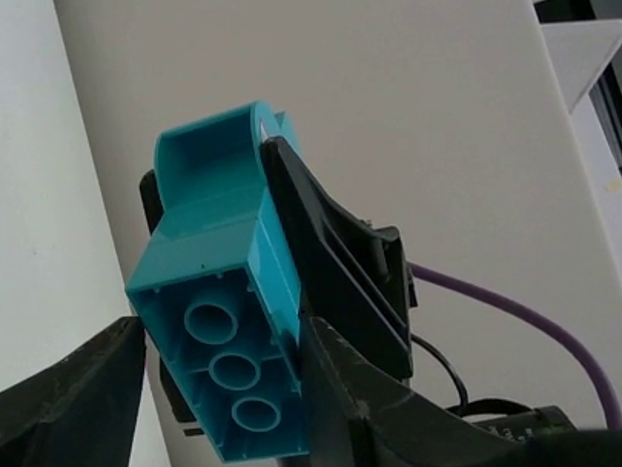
| camera depth of the surface at x=2, y=251 | 0.48 m. |
| camera depth of the surface at x=181, y=358 | 0.15 m. |
| camera depth of the surface at x=181, y=441 | 0.72 m. |
| camera depth of the surface at x=585, y=83 | 1.54 m. |
| camera depth of the surface at x=54, y=311 | 0.53 m. |
| camera depth of the surface at x=260, y=357 | 0.14 m. |
